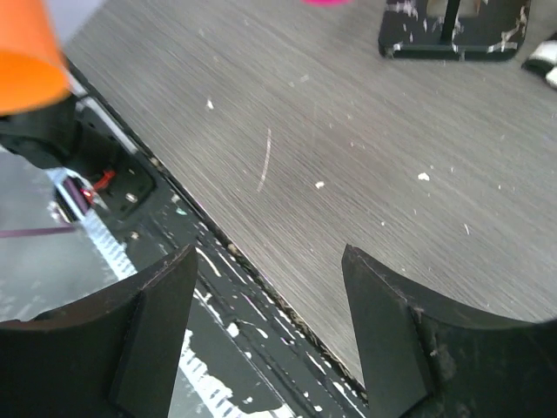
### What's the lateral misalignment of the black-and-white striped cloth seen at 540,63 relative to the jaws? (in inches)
The off-center distance of the black-and-white striped cloth seen at 540,63 from the gripper centerline is 10.2 in right.

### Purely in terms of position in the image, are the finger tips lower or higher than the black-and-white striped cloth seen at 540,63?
In the image, the finger tips appear lower than the black-and-white striped cloth seen at 540,63.

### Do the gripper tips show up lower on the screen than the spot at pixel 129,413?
No.

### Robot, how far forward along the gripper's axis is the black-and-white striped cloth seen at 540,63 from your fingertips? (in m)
To be level with the black-and-white striped cloth seen at 540,63, the gripper must still advance 0.239 m.

